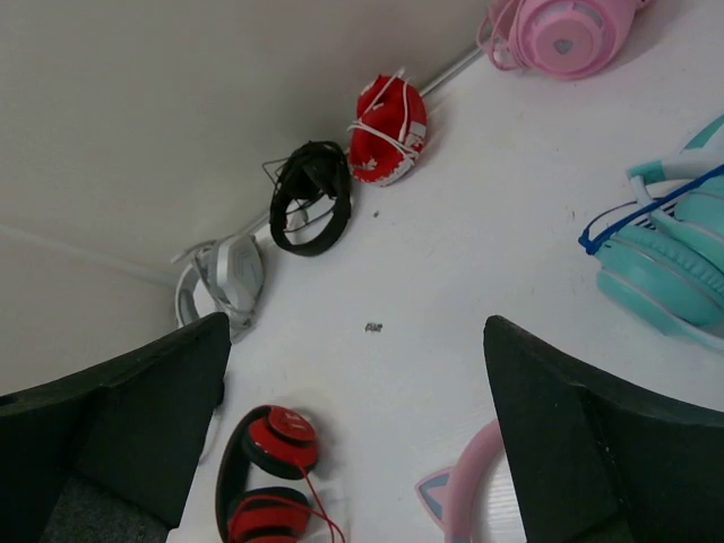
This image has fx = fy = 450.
From the surface at 534,35, how far is the surface at 694,166 in mm? No need to be exact.
Answer: 214 millimetres
Can you see whether the surface at 315,454 or the surface at 17,354 is farther from the camera?
Answer: the surface at 17,354
What's the straight distance from the surface at 17,354 over to the surface at 298,379 in mm? No need to be exact.
Answer: 566 millimetres
Find the distance between the surface at 28,233 and the surface at 315,454. Answer in mm. No need to be exact.
Answer: 766 millimetres
From where this photo was taken, how far away is the surface at 534,35 in mm? No need to be exact.
Answer: 439 millimetres
Tell me if the surface at 694,166 is beyond 100 millimetres from the camera.
Answer: yes
I want to know how far the surface at 28,233 is from the camera. Answer in mm. No need to be exact.
Answer: 874 millimetres
the camera and the surface at 298,379 more than 400 millimetres apart?
Answer: yes
